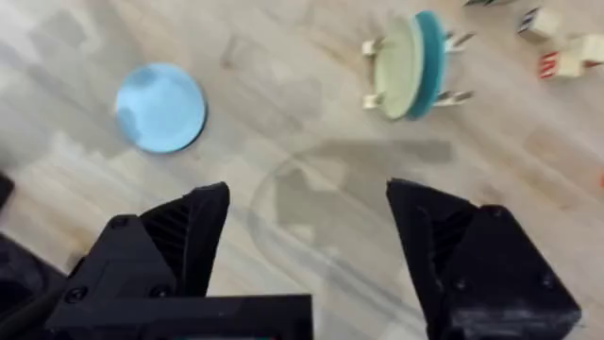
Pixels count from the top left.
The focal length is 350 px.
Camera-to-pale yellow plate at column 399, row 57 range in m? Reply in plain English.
0.376 metres from the camera.

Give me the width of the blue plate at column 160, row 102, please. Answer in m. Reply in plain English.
It measures about 0.115 metres.

